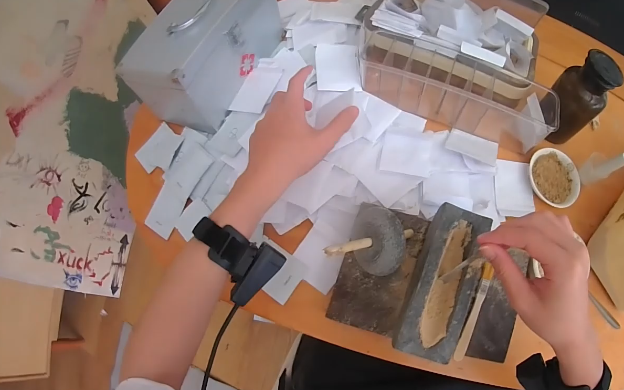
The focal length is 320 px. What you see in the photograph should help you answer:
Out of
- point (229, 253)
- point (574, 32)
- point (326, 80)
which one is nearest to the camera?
point (229, 253)

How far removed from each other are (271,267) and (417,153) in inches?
9.28

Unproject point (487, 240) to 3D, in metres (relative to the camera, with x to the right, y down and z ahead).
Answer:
(0.134, 0.034, 0.220)

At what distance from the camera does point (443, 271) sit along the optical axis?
314 millimetres

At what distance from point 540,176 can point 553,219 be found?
22.6 cm

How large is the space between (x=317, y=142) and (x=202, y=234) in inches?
5.67

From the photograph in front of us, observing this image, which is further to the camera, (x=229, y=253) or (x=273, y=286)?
(x=273, y=286)

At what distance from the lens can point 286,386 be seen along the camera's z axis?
49.8 cm

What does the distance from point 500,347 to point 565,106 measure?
336 millimetres

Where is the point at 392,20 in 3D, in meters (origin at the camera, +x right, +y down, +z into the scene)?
(0.104, -0.255, 0.409)

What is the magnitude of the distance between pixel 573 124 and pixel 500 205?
6.83 inches

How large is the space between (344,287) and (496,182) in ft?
0.836

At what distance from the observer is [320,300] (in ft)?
1.280

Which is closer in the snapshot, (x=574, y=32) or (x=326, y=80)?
(x=326, y=80)

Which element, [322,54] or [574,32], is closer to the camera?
[322,54]

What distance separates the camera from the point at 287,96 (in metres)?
0.347

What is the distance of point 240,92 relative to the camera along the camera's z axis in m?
0.483

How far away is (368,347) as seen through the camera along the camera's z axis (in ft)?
1.198

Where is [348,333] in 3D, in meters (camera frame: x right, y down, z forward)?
(0.042, 0.172, 0.374)

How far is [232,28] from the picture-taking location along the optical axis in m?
0.403

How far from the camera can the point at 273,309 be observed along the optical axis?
0.394 meters

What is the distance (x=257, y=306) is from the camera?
397mm

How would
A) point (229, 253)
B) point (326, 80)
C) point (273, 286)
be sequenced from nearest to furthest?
point (229, 253), point (273, 286), point (326, 80)
